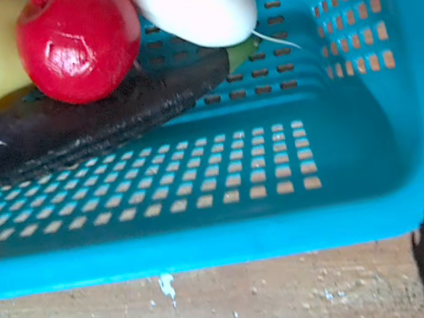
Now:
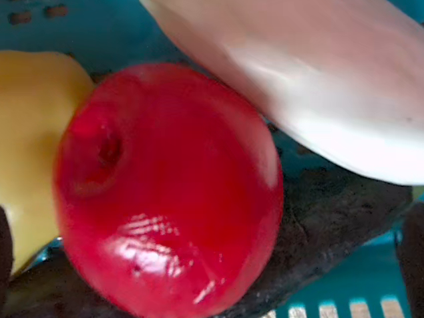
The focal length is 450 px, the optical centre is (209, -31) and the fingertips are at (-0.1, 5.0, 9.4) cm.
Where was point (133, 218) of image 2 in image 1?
[52, 30]
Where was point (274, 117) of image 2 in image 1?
[139, 4]
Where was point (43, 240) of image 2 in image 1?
[11, 86]
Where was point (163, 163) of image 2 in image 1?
[69, 4]
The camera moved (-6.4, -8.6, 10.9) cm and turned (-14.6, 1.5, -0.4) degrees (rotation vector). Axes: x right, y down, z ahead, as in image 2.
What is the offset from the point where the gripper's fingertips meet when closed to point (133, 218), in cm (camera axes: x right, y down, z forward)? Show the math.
Same point in image 1: (52, 30)
Lens distortion: small
With the camera's turn undone = (52, 30) rotated by (14.6, -1.5, 0.4) degrees = (39, -86)
Disparity in y = -86 − 218 = -304 px
Pixels from centre = -86 − (-31) = -55 px
Depth = (focal length × move down − pixels from centre × move ahead) / disparity = (450 × (-8.6) − (-55) × 10.9) / (-304) = (-3870 − (-599.5)) / (-304) = -3270.5 / (-304) = 10.8 cm
Right of the camera ≈ -1.8 cm
Down from the camera ≈ 5.6 cm
Offset = (right, down, depth) − fingertips = (-1.8, 5.6, 10.8) − (-0.1, 5.0, 9.4) = (-1.7, 0.6, 1.4) cm
Would closing now pinch that exact spot? maybe
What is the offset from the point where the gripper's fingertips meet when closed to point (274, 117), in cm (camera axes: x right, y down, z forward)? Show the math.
Same point in image 1: (139, 4)
Lens distortion: small
With the camera's turn undone = (139, 4) rotated by (14.6, -1.5, 0.4) degrees = (126, -112)
Disparity in y = -112 − 117 = -229 px
Pixels from centre = -112 − (-31) = -81 px
Depth = (focal length × move down − pixels from centre × move ahead) / disparity = (450 × (-8.6) − (-81) × 10.9) / (-229) = (-3870 − (-882.9)) / (-229) = -2987.1 / (-229) = 13.0 cm
Right of the camera ≈ 1.9 cm
Down from the camera ≈ 4.1 cm
Offset = (right, down, depth) − fingertips = (1.9, 4.1, 13.0) − (-0.1, 5.0, 9.4) = (2.0, -0.9, 3.6) cm
Would closing now pinch that exact spot? no
